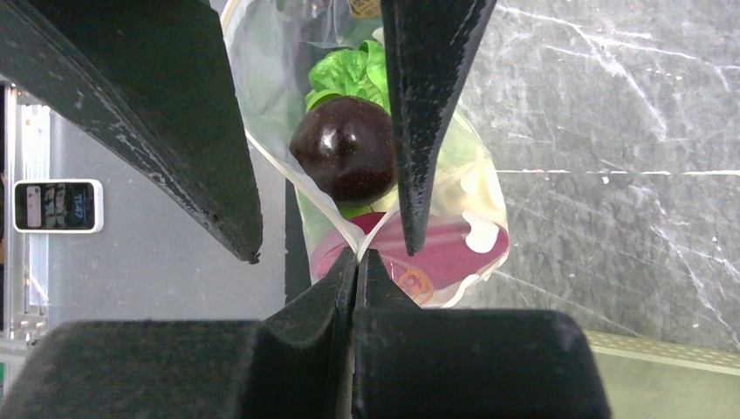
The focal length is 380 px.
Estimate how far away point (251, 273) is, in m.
0.497
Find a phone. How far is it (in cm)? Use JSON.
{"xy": [58, 204], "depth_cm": 54.8}
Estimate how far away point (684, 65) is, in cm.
39.7
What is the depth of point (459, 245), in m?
0.173
